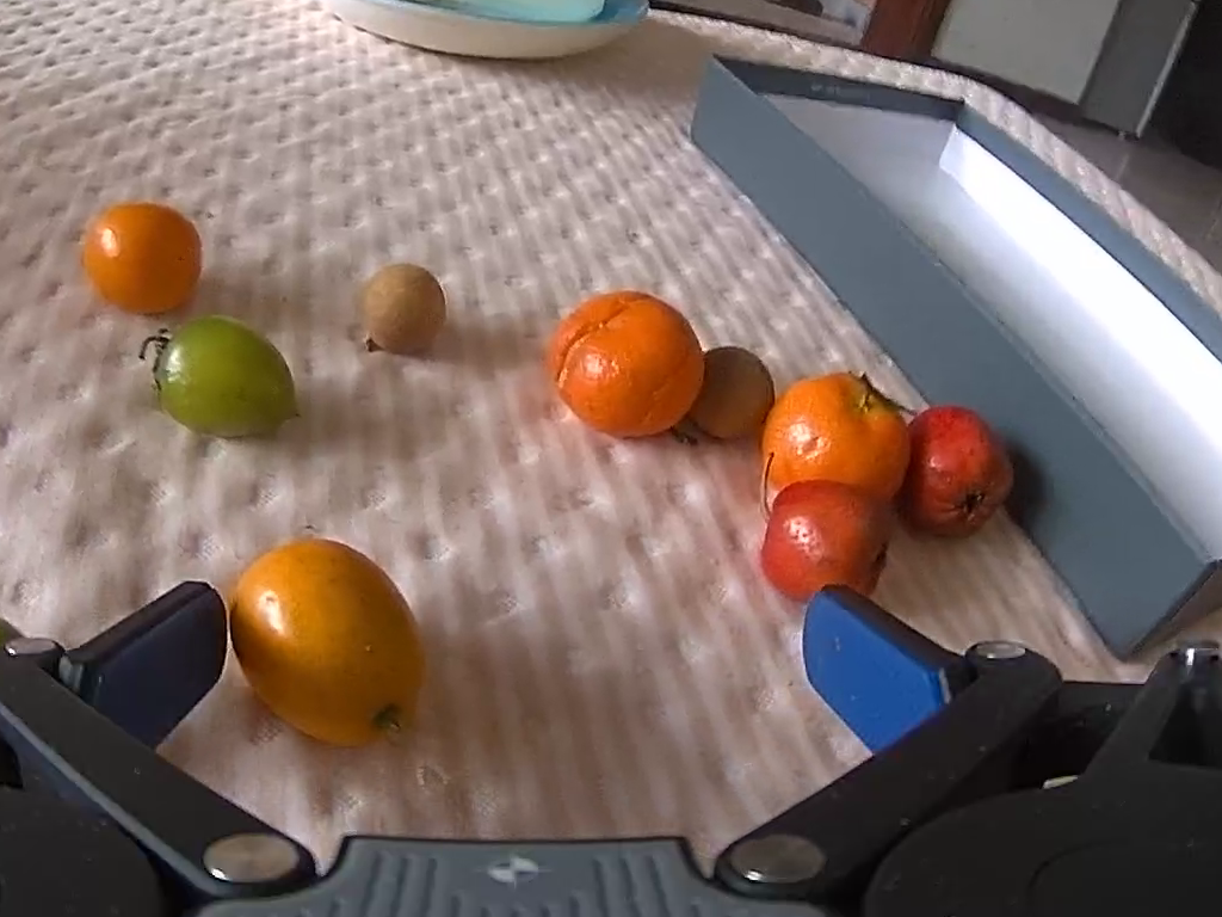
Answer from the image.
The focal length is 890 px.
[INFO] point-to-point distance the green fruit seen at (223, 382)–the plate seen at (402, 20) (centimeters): 26.9
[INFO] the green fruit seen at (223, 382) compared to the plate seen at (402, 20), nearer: green fruit
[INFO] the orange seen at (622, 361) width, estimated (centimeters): 3.9
